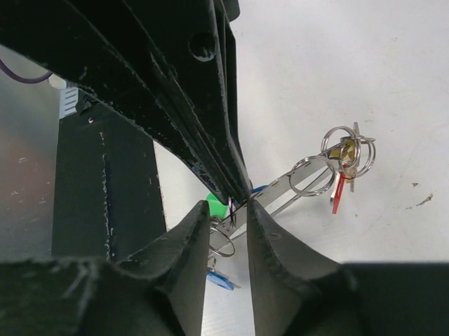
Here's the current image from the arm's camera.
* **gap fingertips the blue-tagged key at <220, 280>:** 5.2 inches.
